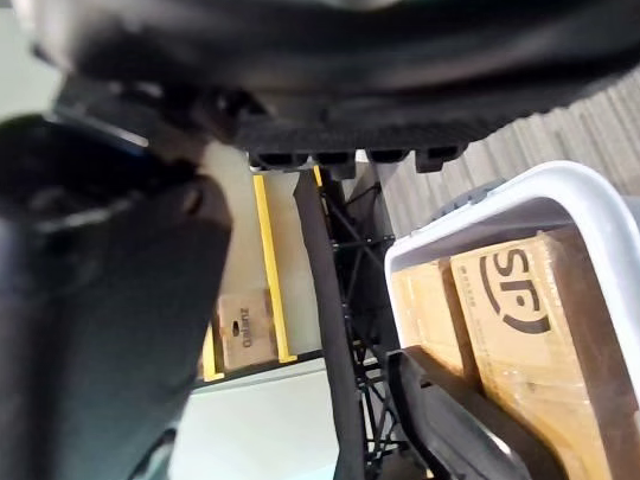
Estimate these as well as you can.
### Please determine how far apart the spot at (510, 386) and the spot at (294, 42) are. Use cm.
38.4cm.

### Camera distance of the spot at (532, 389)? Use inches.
12.4in.

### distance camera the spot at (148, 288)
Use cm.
6.1cm.

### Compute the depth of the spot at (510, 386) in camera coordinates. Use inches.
13.4in.

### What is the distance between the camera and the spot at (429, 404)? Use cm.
42.6cm.

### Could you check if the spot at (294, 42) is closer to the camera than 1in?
No.

